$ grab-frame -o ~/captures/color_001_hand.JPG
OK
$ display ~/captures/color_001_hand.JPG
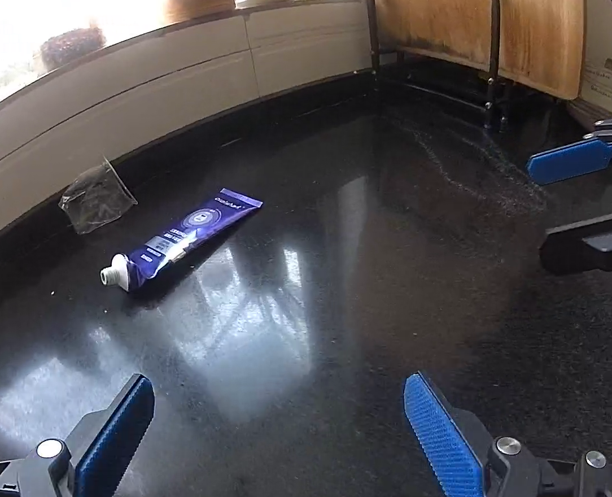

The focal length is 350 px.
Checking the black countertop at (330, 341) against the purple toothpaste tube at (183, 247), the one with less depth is the black countertop.
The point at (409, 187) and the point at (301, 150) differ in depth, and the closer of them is the point at (409, 187).
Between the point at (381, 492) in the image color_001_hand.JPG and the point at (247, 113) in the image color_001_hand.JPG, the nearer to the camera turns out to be the point at (381, 492) in the image color_001_hand.JPG.
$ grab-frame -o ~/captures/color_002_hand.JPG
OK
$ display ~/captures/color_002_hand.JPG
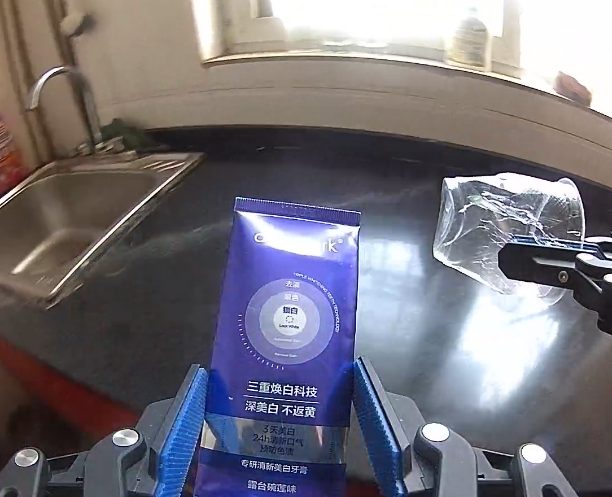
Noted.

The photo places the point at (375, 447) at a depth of 87 mm.
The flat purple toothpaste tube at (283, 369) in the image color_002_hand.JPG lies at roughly 116 mm from the camera.
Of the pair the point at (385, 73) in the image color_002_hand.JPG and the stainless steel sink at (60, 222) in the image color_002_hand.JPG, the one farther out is the stainless steel sink at (60, 222) in the image color_002_hand.JPG.
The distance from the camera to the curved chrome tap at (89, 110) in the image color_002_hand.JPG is 626 mm.
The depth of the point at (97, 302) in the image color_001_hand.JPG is 249 mm.
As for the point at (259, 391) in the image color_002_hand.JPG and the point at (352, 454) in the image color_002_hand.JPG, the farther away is the point at (352, 454) in the image color_002_hand.JPG.
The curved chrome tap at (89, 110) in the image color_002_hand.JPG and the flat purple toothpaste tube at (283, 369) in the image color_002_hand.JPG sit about 785 mm from each other.
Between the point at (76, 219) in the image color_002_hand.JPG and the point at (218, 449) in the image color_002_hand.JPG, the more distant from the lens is the point at (76, 219) in the image color_002_hand.JPG.
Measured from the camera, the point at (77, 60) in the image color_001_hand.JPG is 278 mm away.
